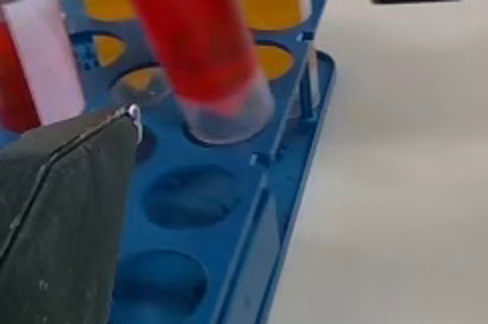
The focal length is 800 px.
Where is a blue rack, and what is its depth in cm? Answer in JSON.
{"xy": [209, 209], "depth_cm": 22.8}
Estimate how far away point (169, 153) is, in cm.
23.8
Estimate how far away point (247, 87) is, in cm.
23.7
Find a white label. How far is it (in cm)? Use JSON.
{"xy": [35, 23], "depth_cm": 22.8}
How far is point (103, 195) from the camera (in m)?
0.088
